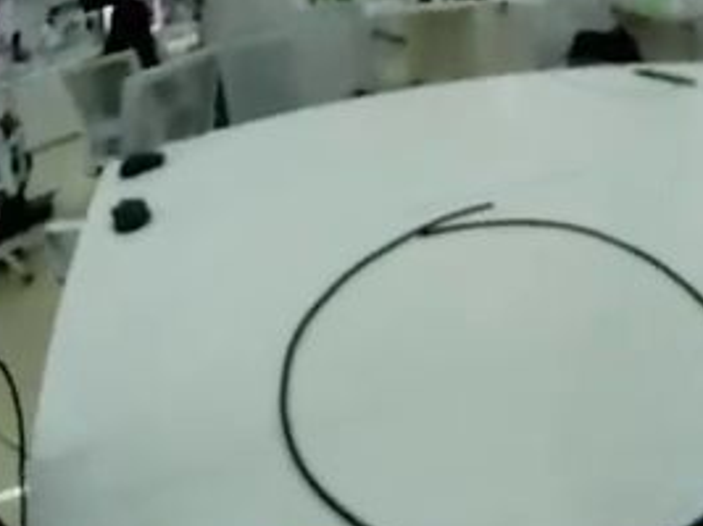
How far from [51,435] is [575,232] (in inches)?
22.60

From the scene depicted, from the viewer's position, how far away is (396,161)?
840 millimetres

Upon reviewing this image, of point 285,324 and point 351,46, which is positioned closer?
point 285,324

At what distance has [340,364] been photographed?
458 mm

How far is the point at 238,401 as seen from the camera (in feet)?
1.440

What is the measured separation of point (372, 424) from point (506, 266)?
0.236 metres

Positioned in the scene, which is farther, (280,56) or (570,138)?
(280,56)

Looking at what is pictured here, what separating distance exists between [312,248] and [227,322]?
145 mm

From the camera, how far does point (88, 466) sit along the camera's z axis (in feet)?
1.308

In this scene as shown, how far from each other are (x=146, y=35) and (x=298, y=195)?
1833 mm

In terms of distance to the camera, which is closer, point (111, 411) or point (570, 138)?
point (111, 411)

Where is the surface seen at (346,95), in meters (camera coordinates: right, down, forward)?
(-0.031, -0.447, 1.472)

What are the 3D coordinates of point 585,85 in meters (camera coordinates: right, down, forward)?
(0.515, -0.423, 1.163)

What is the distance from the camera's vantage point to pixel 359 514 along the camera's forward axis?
32.9 centimetres

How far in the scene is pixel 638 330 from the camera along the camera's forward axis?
428 mm

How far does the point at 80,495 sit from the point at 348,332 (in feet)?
0.894

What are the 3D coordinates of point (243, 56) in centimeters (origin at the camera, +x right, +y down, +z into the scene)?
(-30.3, -52.4, 136.4)

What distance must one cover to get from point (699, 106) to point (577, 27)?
76.7 cm

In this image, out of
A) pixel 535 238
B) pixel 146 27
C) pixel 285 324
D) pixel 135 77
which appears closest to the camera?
pixel 285 324

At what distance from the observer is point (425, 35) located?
3.543 meters

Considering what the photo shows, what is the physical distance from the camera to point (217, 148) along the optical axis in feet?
3.433

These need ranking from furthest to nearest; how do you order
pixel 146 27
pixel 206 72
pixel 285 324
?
pixel 146 27 → pixel 206 72 → pixel 285 324

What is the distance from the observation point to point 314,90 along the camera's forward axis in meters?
1.445
